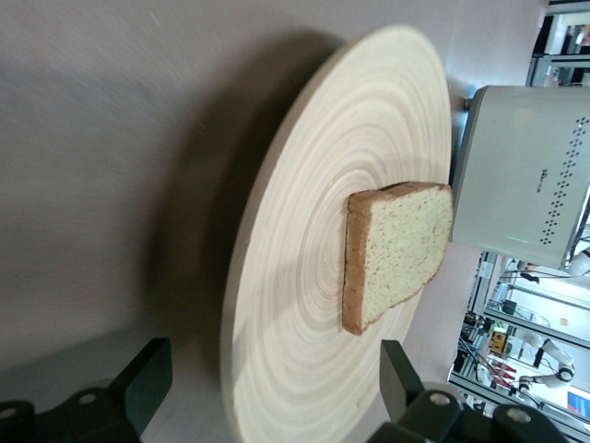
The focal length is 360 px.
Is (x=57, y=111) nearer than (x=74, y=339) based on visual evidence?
Yes

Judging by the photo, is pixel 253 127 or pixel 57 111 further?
pixel 253 127

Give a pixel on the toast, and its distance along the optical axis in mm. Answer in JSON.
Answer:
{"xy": [401, 249], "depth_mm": 285}

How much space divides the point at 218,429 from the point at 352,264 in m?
0.136

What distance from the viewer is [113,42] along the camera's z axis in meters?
0.119

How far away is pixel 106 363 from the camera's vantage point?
0.144 m

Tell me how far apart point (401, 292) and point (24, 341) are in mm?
264

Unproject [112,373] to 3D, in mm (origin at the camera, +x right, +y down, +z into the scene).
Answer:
(-77, 61, 147)

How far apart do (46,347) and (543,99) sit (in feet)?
1.800

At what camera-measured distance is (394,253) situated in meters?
0.278

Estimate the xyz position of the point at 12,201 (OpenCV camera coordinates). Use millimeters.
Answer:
(-86, -7, 106)

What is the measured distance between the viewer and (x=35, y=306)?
11.8 centimetres

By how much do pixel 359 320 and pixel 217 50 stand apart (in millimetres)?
204

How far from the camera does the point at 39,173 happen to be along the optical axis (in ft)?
0.362

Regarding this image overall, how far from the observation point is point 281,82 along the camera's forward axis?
0.622 feet

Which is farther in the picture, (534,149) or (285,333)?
(534,149)

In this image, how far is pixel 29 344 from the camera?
11.9 cm

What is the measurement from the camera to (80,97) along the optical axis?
115 millimetres
